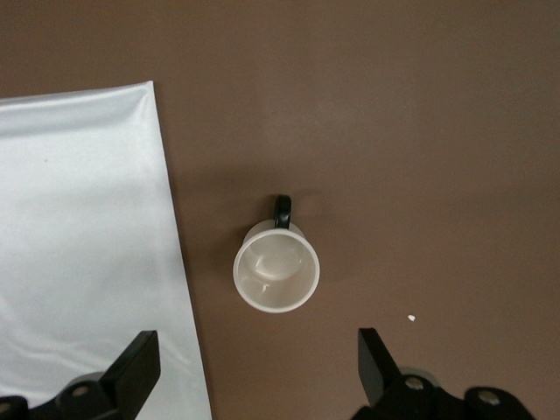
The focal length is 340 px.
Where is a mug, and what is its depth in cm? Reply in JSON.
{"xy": [276, 262], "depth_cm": 45.6}
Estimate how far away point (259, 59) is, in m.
0.41
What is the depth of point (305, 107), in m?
0.42
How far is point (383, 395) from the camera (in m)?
0.10
